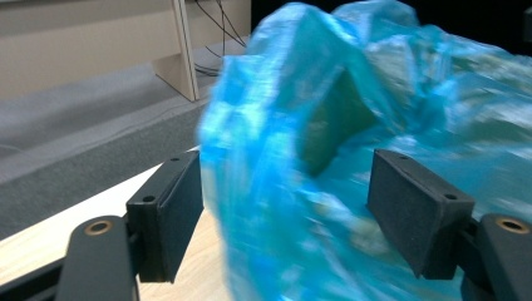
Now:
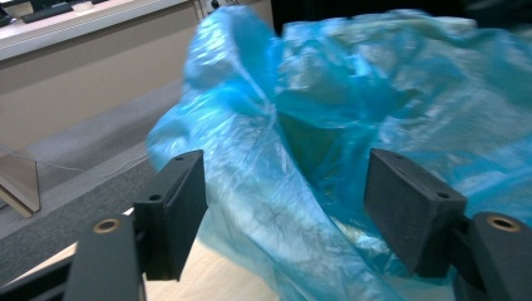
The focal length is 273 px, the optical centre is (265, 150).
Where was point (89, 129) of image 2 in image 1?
[32, 105]
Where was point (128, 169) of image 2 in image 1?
[77, 154]
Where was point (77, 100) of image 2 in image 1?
[22, 70]
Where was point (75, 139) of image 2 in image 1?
[14, 114]
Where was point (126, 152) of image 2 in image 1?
[76, 134]
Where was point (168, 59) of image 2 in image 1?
[136, 41]
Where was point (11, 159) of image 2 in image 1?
out of view
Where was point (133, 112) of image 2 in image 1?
[88, 92]
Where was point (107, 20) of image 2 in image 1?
out of view
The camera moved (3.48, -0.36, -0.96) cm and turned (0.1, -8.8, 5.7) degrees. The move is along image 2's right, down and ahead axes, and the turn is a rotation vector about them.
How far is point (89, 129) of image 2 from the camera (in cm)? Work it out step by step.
Match in image 1: (32, 105)
Lens distortion: small
Corrected for the turn = (32, 105) rotated by (-0.1, 8.8, -5.7) degrees = (94, 129)
Shift in x = 94 - 89 = 5 px, too small to triangulate
Depth ≈ 186.6 cm
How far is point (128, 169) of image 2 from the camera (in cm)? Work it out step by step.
Match in image 1: (77, 154)
Lens distortion: small
Corrected for the turn = (77, 154) rotated by (-0.1, 8.8, -5.7) degrees = (134, 169)
Shift in x = 134 - 128 = 6 px, too small to triangulate
Depth ≈ 147.2 cm
